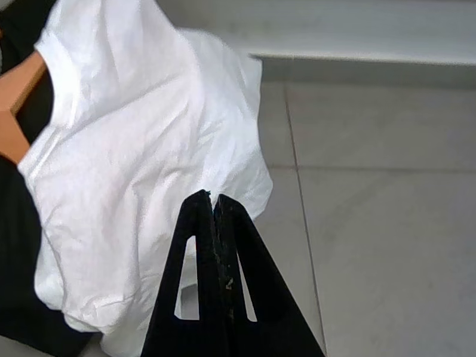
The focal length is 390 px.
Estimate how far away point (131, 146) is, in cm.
35.9
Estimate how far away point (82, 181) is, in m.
0.359
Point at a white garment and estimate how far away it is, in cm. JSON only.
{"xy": [147, 139], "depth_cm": 35.8}
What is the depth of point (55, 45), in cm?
42.8
